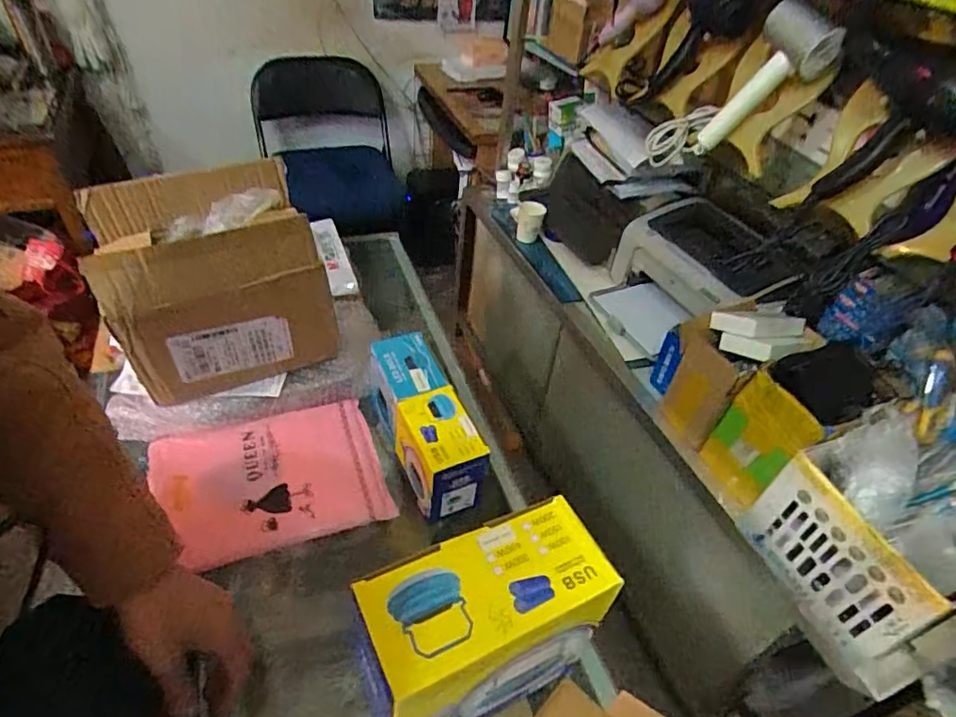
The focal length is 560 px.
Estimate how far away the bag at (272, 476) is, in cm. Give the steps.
Opposite edges: (163, 510), (376, 450)
Physical size: about 26.3 cm
Size in the image = sqrt((376 - 163)^2 + (510 - 450)^2) = 221 px
Distance from the camera = focal length * physical size / size in the image = 560 * 26.3 / 221 = 66.6 cm
